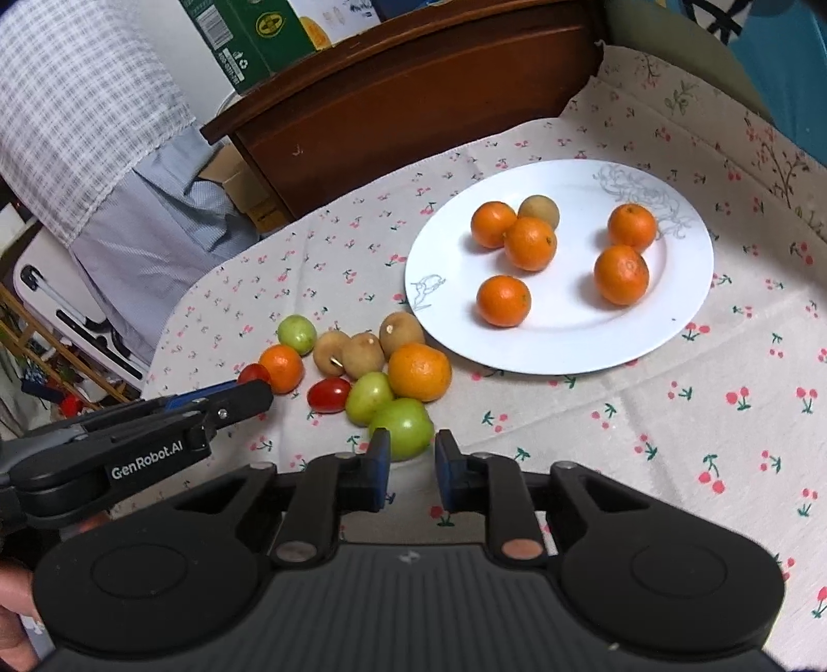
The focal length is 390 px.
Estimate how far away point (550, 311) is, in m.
0.207
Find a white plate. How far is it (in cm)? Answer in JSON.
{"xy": [572, 332], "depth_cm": 18.9}
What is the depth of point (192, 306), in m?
0.422
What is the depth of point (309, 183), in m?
0.453
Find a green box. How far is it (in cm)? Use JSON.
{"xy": [254, 40], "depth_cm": 29.0}
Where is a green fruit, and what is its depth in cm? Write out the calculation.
Location: (406, 418)
Edge pixels: (383, 406), (424, 451)
Size in pixels = sqrt((424 - 383)**2 + (451 - 406)**2) = 61 px
True size ~ 3.0 cm
Depth = focal length * true size / size in pixels = 390 * 3.0 / 61 = 19.2 cm
